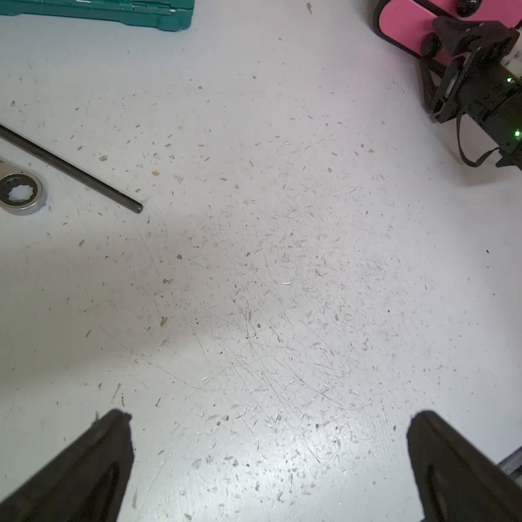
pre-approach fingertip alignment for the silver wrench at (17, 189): Left: 206 mm / up: 29 mm.
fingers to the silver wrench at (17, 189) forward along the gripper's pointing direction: 172 mm.
